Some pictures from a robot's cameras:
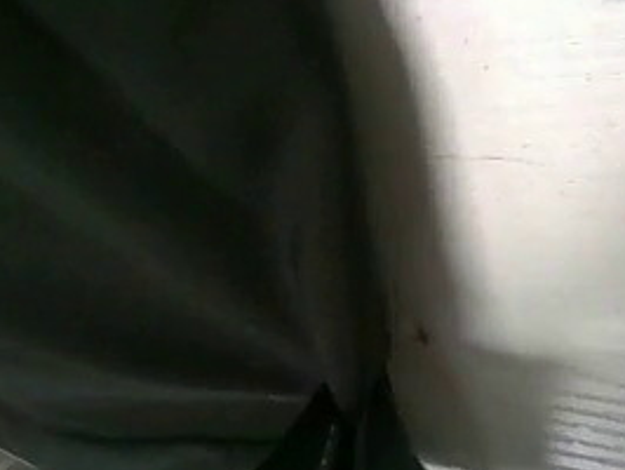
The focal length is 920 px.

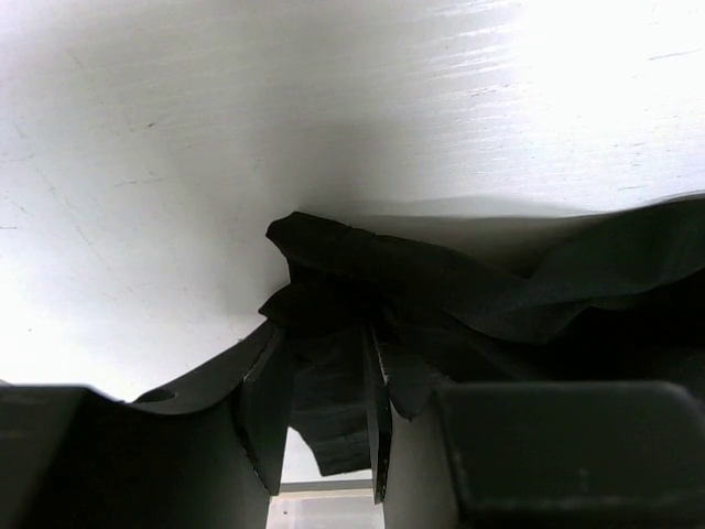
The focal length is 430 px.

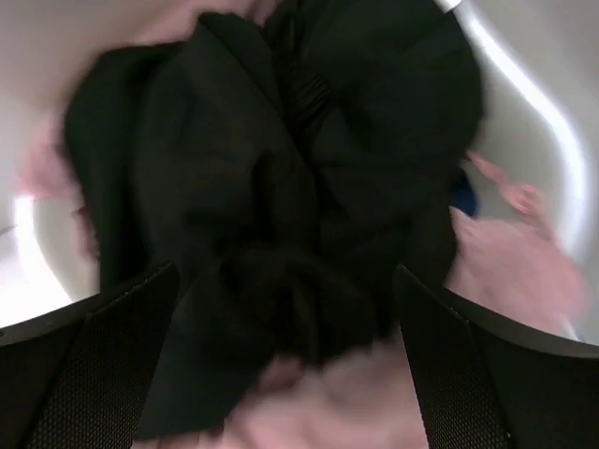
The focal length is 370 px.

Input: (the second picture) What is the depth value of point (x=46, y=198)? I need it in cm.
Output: Depth: 10.8 cm.
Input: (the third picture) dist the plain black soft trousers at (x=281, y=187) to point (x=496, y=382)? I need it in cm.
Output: Straight line: 14.7 cm.
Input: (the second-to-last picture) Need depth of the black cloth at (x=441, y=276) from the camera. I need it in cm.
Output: Depth: 11.6 cm.
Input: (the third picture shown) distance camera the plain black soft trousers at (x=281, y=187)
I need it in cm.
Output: I'd estimate 20.0 cm.
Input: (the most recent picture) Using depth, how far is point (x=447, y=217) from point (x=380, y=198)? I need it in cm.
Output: Straight line: 4.0 cm.
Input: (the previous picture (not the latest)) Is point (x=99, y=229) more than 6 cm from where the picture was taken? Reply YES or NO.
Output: YES
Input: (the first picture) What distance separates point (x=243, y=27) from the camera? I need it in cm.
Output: Somewhere near 12.4 cm.
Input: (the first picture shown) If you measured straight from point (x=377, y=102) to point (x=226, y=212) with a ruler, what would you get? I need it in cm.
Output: They're about 3.6 cm apart.
